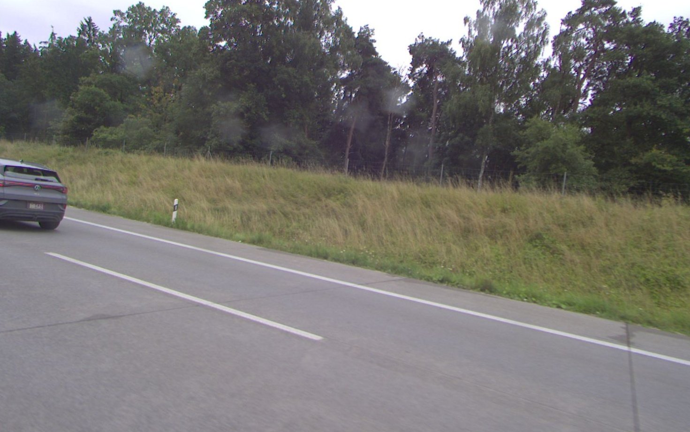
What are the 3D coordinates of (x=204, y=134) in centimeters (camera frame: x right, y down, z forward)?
(-1143, -640, 3754)

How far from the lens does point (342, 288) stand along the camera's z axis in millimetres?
9088

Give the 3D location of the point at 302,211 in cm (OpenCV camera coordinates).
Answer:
(-192, -21, 2098)

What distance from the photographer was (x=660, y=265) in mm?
13970

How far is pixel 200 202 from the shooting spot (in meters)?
23.5

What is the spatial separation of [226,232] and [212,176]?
842 centimetres

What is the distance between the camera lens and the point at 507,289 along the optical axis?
39.0 ft

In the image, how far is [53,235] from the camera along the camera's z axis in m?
11.0

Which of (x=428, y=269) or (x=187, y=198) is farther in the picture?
(x=187, y=198)

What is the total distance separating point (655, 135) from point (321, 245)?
31.2 m

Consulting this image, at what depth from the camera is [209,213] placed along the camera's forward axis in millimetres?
22231

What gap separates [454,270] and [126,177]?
22094 millimetres

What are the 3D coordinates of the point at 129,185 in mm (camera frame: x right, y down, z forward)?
(-12563, -1700, 27033)

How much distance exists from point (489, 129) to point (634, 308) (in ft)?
103

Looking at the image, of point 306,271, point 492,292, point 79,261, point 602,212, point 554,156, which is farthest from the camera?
point 554,156

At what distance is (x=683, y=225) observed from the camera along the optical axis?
1549 cm

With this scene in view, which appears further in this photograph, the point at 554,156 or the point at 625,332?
the point at 554,156

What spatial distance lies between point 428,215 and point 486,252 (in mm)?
3532

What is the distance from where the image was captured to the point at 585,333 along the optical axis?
794cm

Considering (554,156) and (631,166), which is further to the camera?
(631,166)

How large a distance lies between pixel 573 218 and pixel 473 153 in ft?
89.7

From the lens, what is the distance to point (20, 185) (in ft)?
31.5

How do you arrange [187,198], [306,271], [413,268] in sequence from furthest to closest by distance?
[187,198] > [413,268] > [306,271]
